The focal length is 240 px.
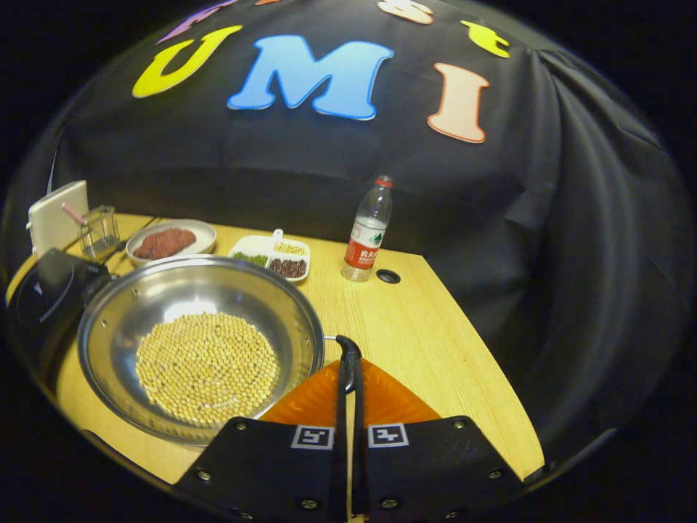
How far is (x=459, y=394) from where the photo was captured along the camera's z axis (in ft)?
0.76

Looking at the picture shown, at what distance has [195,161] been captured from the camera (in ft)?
1.43

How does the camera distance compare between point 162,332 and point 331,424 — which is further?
point 162,332

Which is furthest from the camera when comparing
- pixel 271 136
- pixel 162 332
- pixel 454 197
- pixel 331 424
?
pixel 454 197

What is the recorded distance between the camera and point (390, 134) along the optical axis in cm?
45.4

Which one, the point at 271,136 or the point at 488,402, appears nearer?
the point at 488,402

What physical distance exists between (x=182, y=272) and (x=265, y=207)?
1.067 ft

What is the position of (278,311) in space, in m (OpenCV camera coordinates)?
(-0.076, 0.061, 0.239)

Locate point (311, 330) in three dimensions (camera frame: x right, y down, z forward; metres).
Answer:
(-0.033, 0.069, 0.198)

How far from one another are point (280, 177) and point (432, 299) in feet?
1.45

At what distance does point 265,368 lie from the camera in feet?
0.67

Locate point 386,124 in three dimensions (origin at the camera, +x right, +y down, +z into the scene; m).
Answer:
(0.087, -0.353, 0.441)

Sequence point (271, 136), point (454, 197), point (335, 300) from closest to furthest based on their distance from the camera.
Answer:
point (335, 300) → point (271, 136) → point (454, 197)

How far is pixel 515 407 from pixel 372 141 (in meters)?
0.62

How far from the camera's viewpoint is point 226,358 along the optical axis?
7.91 inches

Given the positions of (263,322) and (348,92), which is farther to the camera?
(348,92)

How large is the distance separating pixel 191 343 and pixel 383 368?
233mm

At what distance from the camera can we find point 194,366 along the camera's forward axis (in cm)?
17.8

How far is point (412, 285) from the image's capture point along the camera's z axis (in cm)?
46.6

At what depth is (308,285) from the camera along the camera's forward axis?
15.76 inches

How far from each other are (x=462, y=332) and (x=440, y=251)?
315 millimetres

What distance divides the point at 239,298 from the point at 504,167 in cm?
69.1

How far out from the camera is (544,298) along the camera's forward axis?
0.46 meters
